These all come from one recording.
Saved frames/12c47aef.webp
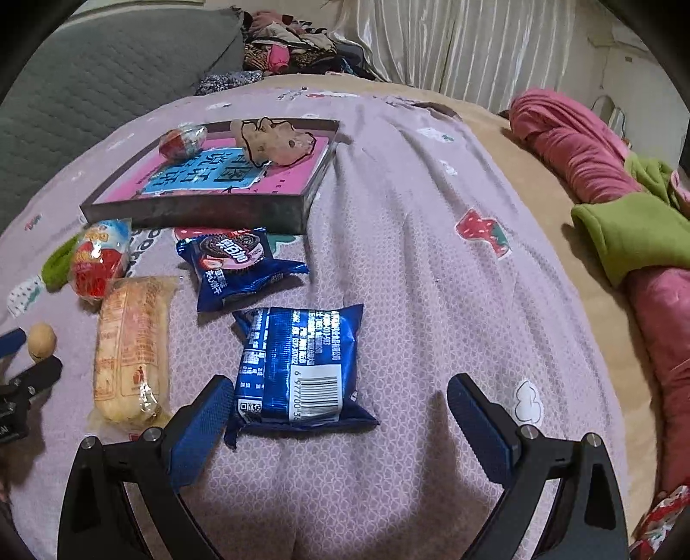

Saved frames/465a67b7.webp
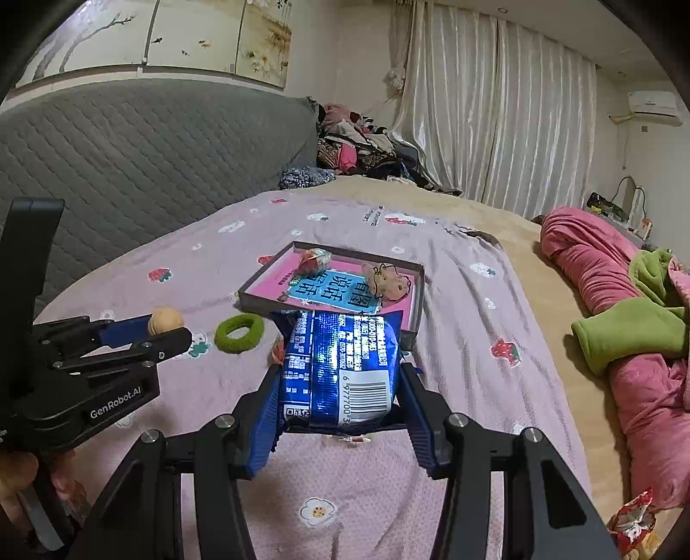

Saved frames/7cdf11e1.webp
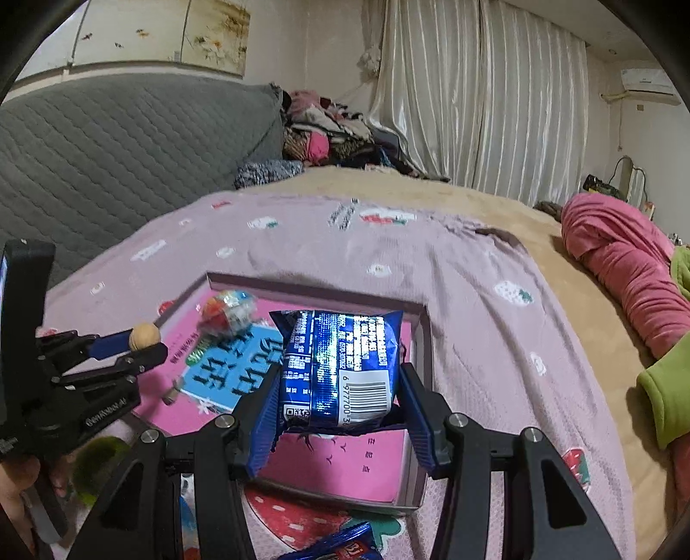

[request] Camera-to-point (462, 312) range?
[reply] 327 mm.
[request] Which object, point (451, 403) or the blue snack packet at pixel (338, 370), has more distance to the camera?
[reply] Point (451, 403).
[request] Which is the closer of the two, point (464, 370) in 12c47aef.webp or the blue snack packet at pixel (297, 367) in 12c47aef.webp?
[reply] The blue snack packet at pixel (297, 367) in 12c47aef.webp.
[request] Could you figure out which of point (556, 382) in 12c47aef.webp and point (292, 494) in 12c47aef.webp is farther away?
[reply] Point (556, 382) in 12c47aef.webp.
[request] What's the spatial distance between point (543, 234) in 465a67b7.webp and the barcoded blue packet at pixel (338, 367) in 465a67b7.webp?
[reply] 1040 mm.
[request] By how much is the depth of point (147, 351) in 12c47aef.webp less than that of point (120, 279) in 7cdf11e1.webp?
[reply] 265 mm.
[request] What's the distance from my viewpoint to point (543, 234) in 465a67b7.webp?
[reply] 763 mm.
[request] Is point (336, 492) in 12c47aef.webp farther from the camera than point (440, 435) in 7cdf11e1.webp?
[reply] Yes.
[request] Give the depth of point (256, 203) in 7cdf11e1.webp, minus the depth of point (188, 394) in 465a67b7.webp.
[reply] 420 mm.
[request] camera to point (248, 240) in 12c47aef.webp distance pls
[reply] 164 mm.
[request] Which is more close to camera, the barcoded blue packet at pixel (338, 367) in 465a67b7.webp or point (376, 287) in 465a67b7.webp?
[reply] The barcoded blue packet at pixel (338, 367) in 465a67b7.webp.
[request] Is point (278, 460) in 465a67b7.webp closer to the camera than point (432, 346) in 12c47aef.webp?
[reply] No.
